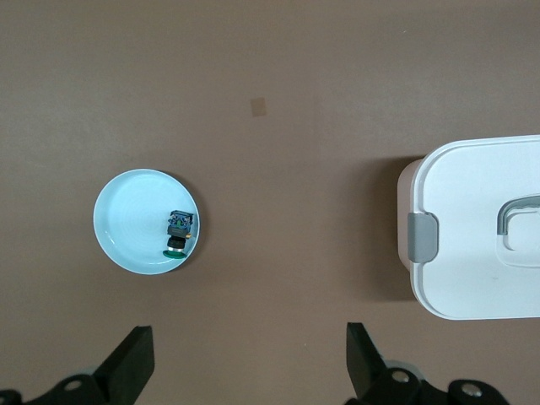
hand lateral shift for the box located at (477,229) (mm)	right: 272
Euclidean distance to the green-capped switch from fingertips (mm)	413
hand-cam up/down offset from the gripper axis to the box (mm)	up: 11
